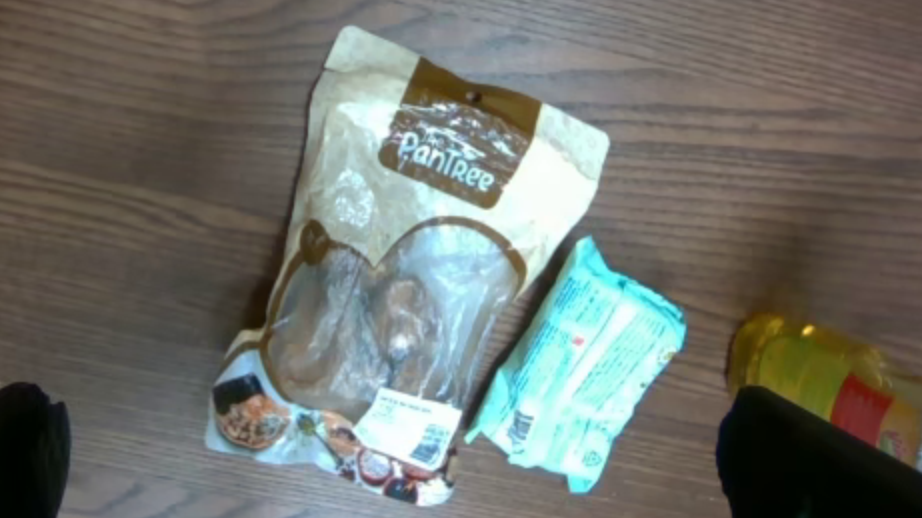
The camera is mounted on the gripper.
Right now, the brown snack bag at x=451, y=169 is 0.250 metres from the gripper tips.
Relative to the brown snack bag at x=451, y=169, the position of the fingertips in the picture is lower.
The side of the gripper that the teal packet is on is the right.
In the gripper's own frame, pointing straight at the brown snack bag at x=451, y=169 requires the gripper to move down.
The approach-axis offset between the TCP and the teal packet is 0.198 metres.
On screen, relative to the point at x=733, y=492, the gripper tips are higher.
